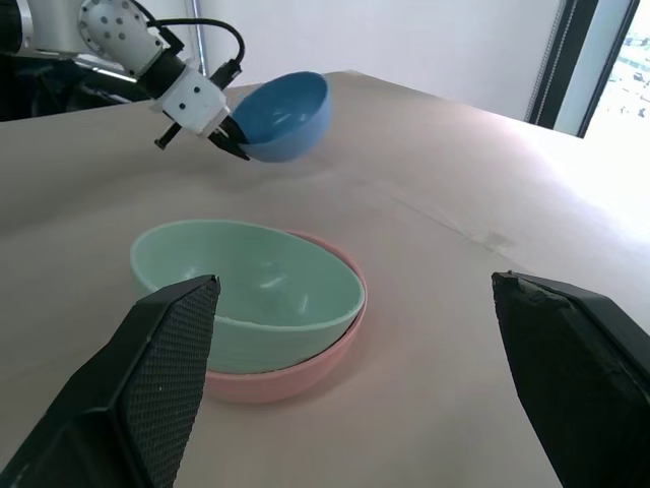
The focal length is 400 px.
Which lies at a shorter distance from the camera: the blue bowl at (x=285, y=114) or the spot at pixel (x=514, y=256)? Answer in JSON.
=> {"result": "spot at pixel (x=514, y=256)"}
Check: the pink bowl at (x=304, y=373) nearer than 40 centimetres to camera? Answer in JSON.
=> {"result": true}
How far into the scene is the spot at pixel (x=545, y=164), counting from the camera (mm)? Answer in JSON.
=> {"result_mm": 542}
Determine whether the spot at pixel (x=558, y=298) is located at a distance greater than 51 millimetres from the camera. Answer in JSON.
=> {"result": true}
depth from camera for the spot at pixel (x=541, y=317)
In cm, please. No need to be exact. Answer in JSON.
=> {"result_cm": 8}
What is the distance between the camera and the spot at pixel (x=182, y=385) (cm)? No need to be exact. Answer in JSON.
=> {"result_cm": 8}
